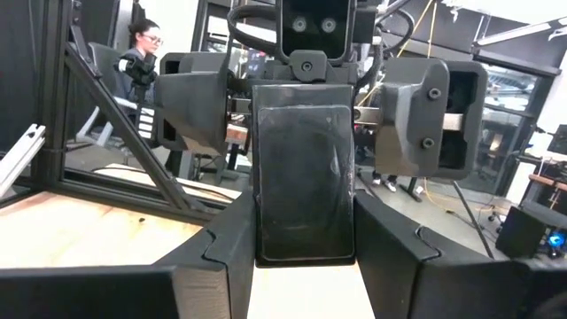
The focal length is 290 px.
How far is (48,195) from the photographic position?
1.472ft

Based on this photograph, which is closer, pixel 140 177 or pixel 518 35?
pixel 140 177

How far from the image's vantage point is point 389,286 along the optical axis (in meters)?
0.073

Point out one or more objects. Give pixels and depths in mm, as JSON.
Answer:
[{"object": "flat box", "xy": [303, 181], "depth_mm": 94}]

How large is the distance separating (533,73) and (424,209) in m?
2.615

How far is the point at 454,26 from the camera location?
3.738 meters

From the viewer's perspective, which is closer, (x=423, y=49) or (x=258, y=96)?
(x=258, y=96)

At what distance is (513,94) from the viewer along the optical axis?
413.5 centimetres

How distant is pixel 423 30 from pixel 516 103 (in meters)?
1.823

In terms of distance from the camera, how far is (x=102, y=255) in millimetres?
347

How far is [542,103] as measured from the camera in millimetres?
3990

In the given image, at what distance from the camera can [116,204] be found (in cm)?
46.3

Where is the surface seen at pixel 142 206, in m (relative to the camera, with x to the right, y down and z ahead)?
(-0.227, 0.081, 0.466)

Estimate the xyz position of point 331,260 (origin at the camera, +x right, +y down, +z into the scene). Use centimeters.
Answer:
(1.6, 3.4, 9.4)

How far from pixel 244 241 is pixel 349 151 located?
1.70 inches

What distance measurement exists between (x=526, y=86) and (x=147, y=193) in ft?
17.352

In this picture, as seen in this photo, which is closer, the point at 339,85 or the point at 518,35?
the point at 339,85

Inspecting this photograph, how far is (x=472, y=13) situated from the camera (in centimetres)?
371.5
